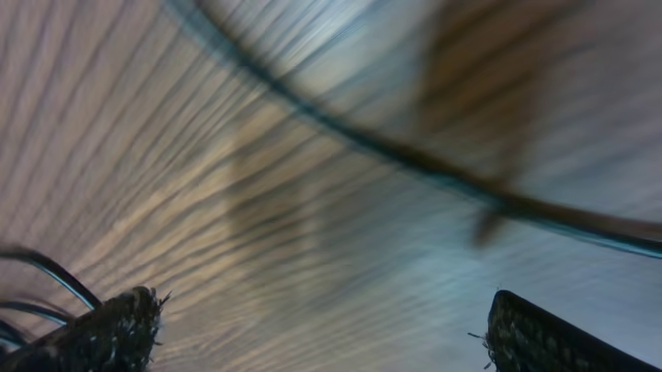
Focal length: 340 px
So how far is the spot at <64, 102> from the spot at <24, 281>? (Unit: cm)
approximately 13.6 centimetres
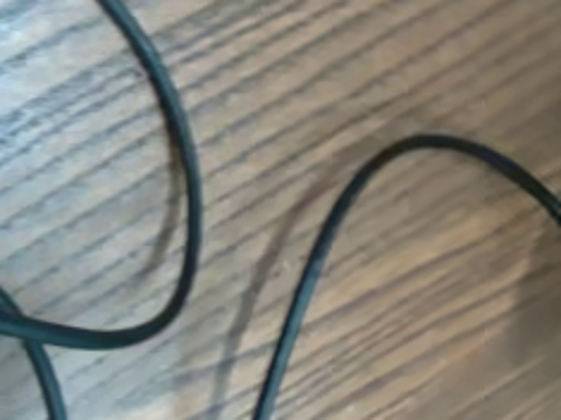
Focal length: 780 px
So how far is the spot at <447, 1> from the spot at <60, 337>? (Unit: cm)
approximately 15.9 centimetres
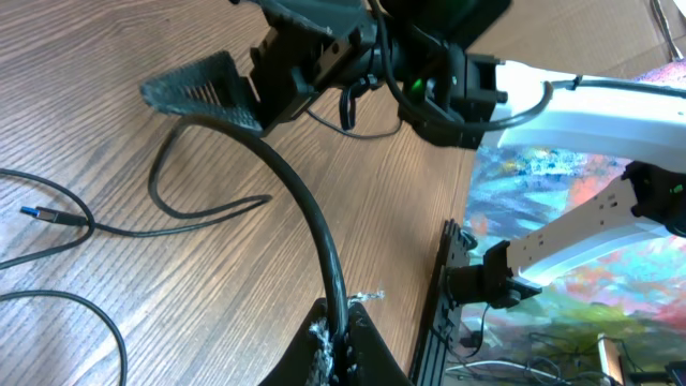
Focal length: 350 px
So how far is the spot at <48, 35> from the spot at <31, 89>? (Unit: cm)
approximately 6.0 centimetres
